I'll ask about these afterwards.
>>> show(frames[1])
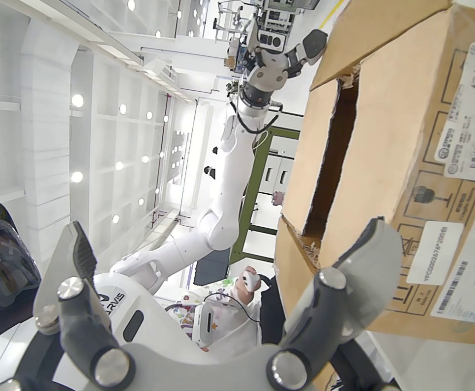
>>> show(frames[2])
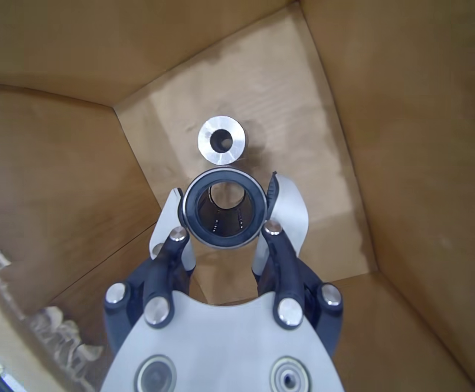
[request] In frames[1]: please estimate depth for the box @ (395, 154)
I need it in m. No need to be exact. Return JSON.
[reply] {"answer_m": 0.18}
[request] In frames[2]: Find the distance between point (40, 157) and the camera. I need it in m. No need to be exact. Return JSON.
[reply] {"answer_m": 0.12}
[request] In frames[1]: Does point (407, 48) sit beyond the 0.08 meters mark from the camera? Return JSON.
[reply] {"answer": true}
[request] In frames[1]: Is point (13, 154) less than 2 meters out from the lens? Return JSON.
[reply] {"answer": false}
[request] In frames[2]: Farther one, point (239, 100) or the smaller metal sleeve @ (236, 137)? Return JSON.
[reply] {"answer": "point (239, 100)"}
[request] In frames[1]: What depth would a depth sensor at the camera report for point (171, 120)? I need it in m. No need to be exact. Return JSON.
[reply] {"answer_m": 7.38}
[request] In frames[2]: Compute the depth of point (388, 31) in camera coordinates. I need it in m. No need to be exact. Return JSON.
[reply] {"answer_m": 0.07}
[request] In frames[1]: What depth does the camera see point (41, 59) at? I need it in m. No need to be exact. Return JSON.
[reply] {"answer_m": 3.60}
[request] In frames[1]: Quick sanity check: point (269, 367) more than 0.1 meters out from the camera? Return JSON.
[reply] {"answer": false}
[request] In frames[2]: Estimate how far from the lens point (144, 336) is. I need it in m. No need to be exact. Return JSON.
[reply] {"answer_m": 0.05}
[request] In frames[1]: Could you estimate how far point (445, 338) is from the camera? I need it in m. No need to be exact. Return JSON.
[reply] {"answer_m": 0.19}
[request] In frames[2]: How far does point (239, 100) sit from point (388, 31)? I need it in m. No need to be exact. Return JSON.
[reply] {"answer_m": 0.12}
